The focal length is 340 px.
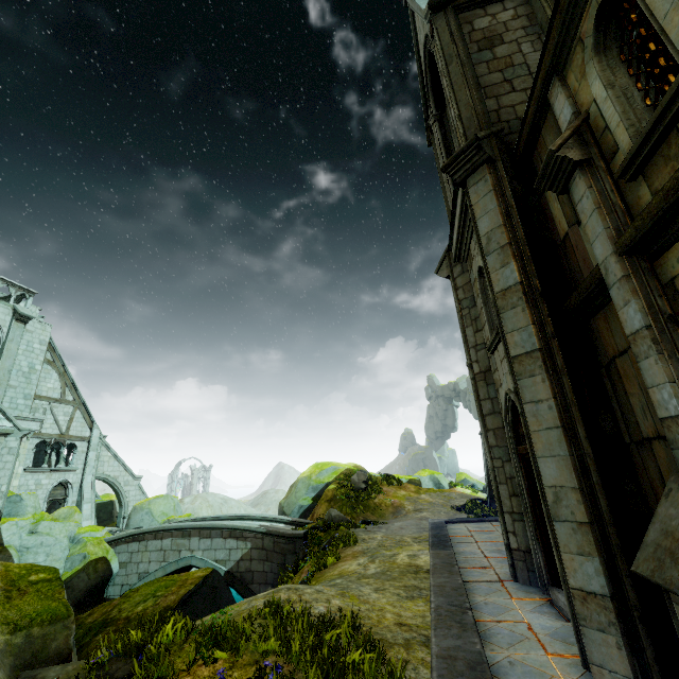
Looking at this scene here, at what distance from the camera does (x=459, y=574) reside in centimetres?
804

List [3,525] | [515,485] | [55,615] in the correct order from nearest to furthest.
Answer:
[55,615], [515,485], [3,525]

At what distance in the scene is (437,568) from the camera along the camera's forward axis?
863 centimetres

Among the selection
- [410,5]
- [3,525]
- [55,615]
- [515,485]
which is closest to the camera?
[55,615]

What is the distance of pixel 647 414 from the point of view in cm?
444

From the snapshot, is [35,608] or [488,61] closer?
[35,608]

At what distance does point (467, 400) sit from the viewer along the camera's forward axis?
69.4 m

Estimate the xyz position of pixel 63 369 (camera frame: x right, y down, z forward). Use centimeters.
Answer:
(-1958, 214, 2405)

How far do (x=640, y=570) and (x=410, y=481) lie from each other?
25.7 metres

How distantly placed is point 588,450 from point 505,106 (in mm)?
7433

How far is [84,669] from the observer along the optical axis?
16.7ft

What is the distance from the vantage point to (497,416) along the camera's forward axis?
8.58m

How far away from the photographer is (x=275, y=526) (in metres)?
18.7

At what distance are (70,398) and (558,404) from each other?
29.9 m

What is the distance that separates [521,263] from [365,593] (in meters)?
7.48

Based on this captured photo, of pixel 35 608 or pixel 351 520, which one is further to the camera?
pixel 351 520

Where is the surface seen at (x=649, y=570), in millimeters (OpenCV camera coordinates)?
(3060, 2275, 3348)

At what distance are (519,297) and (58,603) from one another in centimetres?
981

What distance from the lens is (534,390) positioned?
17.4ft

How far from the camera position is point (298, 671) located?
465 cm

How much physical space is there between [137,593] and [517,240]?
11666 millimetres

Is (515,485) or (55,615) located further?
(515,485)

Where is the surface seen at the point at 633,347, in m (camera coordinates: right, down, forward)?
(3.55, 0.10, 4.09)
